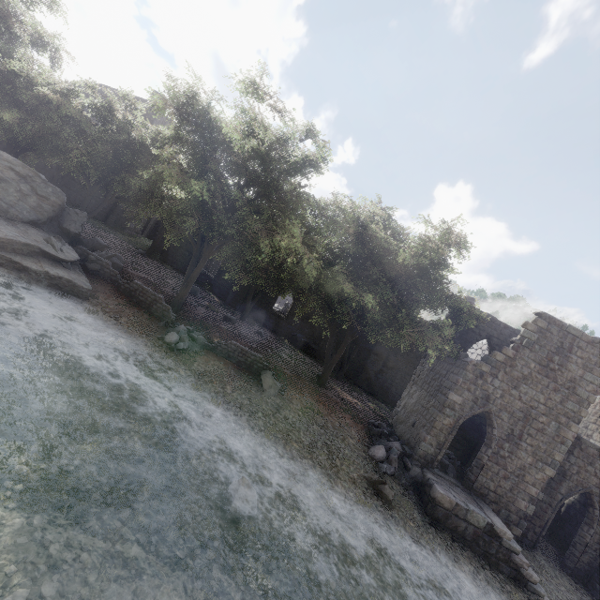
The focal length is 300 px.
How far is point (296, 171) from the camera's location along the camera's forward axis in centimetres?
1647

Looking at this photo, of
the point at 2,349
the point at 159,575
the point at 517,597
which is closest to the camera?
the point at 159,575

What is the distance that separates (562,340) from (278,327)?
2126 centimetres

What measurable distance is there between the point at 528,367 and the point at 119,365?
60.6 ft

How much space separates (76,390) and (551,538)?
25913 millimetres

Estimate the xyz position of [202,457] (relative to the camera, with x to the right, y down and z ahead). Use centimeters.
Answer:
(-296, 478, 914)

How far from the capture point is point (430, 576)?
10078 mm

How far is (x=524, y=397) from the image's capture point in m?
15.0

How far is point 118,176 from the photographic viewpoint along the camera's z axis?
17.9m

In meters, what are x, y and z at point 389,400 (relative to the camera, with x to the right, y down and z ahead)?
(8.65, 9.74, 29.00)

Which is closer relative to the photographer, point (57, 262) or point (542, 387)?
point (57, 262)

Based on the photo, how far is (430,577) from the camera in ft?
32.9

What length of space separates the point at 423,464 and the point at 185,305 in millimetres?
15521

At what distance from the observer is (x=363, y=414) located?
59.9 feet

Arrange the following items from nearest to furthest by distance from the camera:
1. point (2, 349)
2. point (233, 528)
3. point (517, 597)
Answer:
point (233, 528), point (2, 349), point (517, 597)

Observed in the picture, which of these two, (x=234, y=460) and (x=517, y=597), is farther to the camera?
(x=517, y=597)

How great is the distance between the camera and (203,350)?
47.6ft

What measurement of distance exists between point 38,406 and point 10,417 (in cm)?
64

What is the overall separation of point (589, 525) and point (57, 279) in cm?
2787

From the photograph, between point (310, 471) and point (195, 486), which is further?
point (310, 471)

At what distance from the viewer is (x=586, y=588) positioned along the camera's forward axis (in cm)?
1501

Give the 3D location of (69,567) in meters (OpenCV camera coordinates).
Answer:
(-4.08, 4.75, 5.32)

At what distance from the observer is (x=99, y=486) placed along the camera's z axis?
22.5 ft
